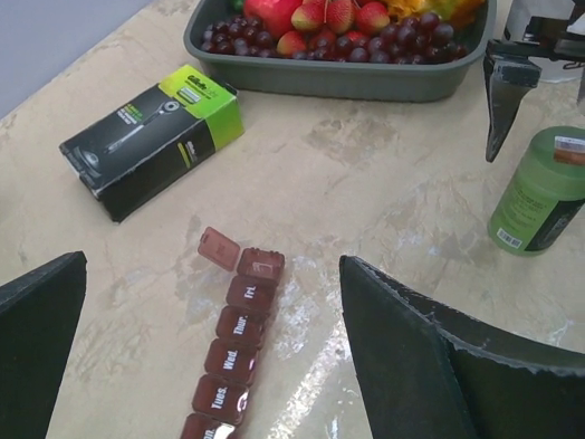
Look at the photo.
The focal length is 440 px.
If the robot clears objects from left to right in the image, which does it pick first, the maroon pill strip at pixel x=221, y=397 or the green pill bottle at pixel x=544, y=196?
The maroon pill strip
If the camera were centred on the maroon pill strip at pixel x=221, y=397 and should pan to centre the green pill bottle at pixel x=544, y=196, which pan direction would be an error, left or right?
Left
